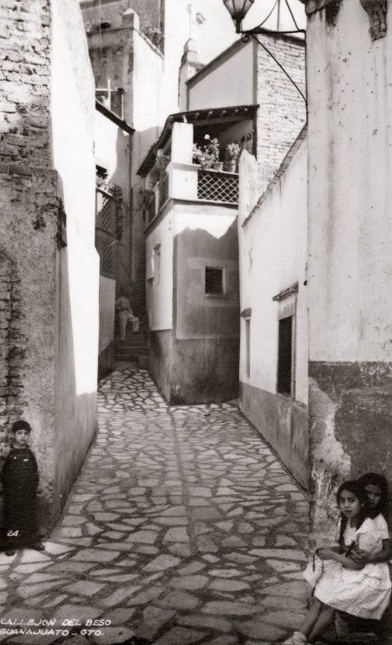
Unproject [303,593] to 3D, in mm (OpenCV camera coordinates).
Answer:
(857, 2160, 4328)

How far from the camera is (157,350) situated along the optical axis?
53.4 feet

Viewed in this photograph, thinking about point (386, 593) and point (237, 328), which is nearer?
point (386, 593)

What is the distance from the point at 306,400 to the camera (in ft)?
24.4

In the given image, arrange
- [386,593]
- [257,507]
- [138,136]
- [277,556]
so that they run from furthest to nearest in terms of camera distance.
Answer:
[138,136]
[257,507]
[277,556]
[386,593]

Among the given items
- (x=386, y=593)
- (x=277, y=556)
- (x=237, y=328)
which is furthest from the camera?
(x=237, y=328)

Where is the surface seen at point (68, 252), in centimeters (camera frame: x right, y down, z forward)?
(-161, -89, 683)

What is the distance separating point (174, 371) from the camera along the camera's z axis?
1420 cm

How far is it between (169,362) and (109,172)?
10606 millimetres

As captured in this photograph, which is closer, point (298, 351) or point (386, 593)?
point (386, 593)

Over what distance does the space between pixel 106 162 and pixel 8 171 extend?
16761mm

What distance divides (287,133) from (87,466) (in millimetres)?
11985

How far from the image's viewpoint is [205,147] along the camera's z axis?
50.5 feet

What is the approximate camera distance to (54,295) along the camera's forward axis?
17.9 ft

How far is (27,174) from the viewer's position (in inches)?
212

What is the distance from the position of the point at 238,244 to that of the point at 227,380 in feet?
12.2

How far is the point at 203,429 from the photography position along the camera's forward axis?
11.6 metres

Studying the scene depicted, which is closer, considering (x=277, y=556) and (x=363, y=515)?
(x=363, y=515)

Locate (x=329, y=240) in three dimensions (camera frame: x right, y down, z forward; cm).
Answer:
(99, -61, 402)

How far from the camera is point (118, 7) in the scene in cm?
2701

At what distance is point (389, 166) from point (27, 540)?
4650 mm

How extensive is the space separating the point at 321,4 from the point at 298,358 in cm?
477

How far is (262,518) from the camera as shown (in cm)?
618
